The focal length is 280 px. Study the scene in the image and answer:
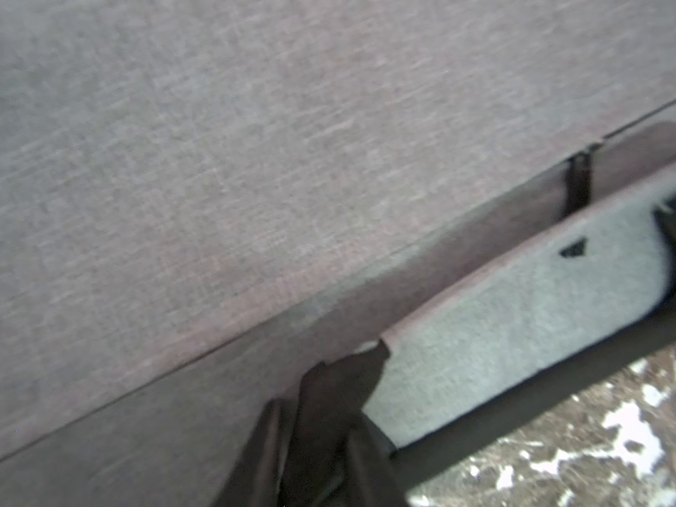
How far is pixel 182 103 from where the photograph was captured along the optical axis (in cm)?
9.1

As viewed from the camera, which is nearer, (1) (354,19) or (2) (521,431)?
(1) (354,19)

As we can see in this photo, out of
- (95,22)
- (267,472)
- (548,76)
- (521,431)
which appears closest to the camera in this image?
(267,472)

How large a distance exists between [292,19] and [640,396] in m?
0.222

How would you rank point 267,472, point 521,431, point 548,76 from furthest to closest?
point 521,431, point 548,76, point 267,472

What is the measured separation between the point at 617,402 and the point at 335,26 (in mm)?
202

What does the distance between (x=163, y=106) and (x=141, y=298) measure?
61 mm

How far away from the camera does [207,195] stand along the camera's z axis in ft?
0.302

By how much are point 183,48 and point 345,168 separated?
0.067 meters

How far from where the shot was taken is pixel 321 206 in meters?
0.098

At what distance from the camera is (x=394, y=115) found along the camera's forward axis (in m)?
0.102

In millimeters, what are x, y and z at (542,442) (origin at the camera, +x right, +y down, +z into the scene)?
(95, 83, 143)

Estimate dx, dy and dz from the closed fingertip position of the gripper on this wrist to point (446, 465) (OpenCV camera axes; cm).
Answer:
(5.5, 3.6, 3.3)

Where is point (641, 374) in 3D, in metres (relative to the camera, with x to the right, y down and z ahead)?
(0.146, 0.055, 0.153)

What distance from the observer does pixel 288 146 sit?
0.097 m

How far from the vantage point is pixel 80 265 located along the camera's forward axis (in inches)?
3.35

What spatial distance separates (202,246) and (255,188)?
0.085 feet

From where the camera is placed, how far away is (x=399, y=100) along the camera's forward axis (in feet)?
0.334

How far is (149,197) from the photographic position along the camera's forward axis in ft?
0.291

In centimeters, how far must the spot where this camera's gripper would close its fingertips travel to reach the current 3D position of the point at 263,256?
5.2

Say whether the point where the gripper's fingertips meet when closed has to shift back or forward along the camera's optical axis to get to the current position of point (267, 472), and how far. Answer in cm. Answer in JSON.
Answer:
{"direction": "back", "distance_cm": 3.2}

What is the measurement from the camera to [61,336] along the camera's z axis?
85 mm

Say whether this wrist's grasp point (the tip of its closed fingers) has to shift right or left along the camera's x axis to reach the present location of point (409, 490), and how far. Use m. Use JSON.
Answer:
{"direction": "right", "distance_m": 0.039}

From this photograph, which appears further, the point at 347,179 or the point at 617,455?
the point at 617,455

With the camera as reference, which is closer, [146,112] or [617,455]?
[146,112]

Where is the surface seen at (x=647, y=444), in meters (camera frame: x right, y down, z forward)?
(0.150, 0.088, 0.155)

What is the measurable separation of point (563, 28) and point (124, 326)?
0.591 ft
